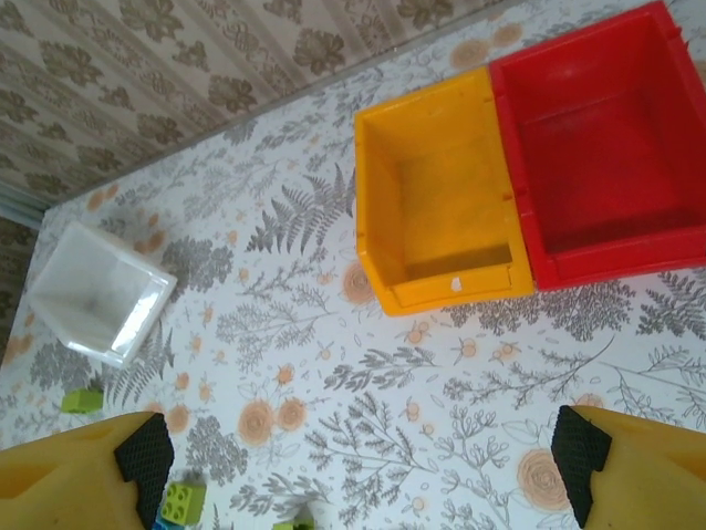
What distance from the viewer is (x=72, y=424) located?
543 mm

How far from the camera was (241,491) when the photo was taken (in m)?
0.401

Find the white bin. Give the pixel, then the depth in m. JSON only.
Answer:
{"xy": [99, 292], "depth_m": 0.614}

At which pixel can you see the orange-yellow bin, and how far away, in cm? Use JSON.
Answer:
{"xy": [440, 199], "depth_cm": 40.6}

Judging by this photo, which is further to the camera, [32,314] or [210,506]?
[32,314]

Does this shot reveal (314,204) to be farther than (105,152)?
No

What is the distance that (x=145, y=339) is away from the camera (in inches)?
21.00

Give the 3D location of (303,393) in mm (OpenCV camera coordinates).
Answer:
(-46, 120, 406)

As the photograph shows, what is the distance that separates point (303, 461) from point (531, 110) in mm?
373

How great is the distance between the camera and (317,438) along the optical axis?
0.385 meters

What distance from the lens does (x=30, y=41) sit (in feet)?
1.667

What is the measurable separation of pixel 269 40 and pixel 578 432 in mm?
549

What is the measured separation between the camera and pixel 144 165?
71.6cm

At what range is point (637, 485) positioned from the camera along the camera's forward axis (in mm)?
67

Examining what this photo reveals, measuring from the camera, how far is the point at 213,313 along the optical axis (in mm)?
496

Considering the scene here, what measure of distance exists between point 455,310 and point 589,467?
0.289 meters

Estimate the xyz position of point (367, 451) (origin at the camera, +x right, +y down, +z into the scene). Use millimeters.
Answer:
(12, 156, 359)

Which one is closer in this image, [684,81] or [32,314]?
[684,81]

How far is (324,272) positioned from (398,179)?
120 millimetres
